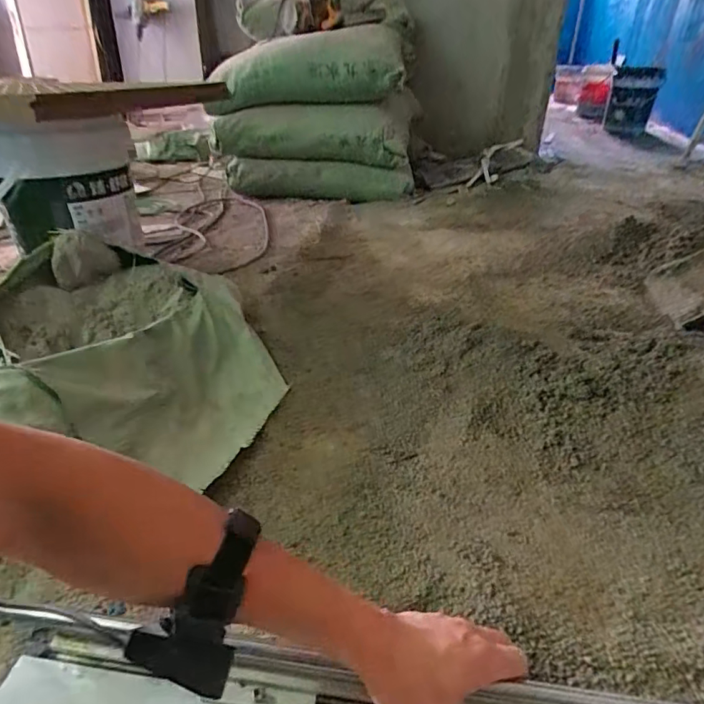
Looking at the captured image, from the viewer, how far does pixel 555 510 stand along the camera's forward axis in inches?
22.01

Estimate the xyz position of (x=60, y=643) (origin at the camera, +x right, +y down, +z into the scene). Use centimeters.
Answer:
(-24.5, 24.5, 40.1)

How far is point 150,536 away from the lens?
0.972ft

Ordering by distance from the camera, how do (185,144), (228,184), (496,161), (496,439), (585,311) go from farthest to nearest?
(185,144) > (496,161) > (228,184) > (585,311) > (496,439)

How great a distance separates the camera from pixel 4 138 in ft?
3.41

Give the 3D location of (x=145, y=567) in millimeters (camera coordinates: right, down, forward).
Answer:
(-128, 134, 297)

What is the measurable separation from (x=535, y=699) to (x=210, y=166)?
7.273 ft

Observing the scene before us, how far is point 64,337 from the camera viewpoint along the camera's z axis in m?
0.86

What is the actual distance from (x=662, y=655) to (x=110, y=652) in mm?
468

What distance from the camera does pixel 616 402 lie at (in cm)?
60.2

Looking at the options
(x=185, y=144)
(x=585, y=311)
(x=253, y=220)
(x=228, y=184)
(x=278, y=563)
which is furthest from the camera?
(x=185, y=144)

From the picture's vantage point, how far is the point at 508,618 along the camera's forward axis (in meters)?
0.44

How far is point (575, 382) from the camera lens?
0.64 metres

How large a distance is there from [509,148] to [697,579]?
1948mm

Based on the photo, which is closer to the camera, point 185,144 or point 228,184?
point 228,184

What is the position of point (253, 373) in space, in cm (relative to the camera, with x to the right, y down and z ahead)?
(-17.1, 3.7, 83.1)

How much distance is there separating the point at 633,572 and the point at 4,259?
1.57 meters

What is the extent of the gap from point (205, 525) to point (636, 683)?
37.8cm

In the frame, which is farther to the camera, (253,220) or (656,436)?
(253,220)

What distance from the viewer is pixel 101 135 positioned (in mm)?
1068

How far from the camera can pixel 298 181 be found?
5.455 feet

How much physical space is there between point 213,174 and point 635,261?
1720 millimetres

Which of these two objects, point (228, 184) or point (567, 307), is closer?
point (567, 307)
